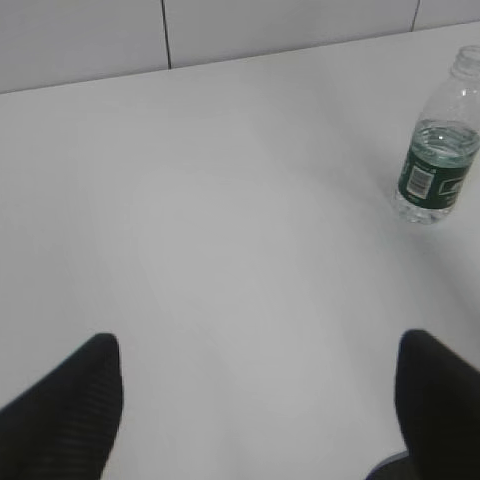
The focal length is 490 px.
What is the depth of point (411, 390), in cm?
10.9
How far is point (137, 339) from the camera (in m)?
0.410
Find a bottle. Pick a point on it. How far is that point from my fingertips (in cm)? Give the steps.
Where the fingertips would meet: pixel (256, 353), depth ≈ 12.0 cm
Bottle: pixel (445, 139), depth ≈ 43.8 cm
Ahead = object depth - fingertip depth = 43.8 - 12.0 = 31.8 cm
Right of the fingertips ≈ 17.3 cm
Down from the fingertips ≈ -10.6 cm
Total distance = √(ahead² + right² + down²) = √(31.8² + 17.3² + (-10.6)²) = 37.7 cm
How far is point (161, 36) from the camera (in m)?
0.677
